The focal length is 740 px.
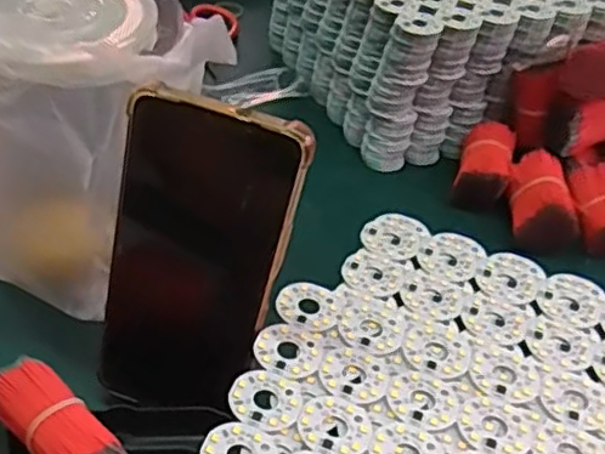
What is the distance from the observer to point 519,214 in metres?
0.531

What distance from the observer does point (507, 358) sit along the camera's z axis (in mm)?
354

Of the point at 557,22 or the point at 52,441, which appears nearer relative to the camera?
the point at 52,441

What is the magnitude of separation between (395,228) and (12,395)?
220 mm

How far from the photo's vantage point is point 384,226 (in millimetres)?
415

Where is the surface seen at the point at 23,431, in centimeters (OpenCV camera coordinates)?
(-12.1, 8.9, 30.0)

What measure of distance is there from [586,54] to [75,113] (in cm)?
35.8

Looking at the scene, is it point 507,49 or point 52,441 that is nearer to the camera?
point 52,441

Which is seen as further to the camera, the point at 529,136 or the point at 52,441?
the point at 529,136

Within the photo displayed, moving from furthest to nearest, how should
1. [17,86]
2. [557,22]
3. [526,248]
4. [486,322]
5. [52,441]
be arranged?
[557,22], [526,248], [486,322], [17,86], [52,441]

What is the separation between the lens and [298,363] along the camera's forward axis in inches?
12.95

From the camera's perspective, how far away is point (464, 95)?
1.924ft

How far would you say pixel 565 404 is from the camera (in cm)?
33.9

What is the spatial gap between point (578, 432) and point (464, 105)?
1.035 feet

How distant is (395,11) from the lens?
21.62 inches

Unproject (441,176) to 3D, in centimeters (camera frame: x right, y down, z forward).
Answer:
(10.1, -3.6, 58.6)

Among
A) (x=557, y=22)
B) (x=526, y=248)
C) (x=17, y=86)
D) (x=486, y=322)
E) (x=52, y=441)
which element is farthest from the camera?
(x=557, y=22)

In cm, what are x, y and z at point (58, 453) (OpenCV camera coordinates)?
(-10.2, 9.5, 29.1)

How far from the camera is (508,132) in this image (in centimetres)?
57.7

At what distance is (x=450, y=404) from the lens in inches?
12.89

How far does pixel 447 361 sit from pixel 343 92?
31.0cm

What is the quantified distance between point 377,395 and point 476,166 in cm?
26.3

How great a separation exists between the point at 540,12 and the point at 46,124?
1.239 ft
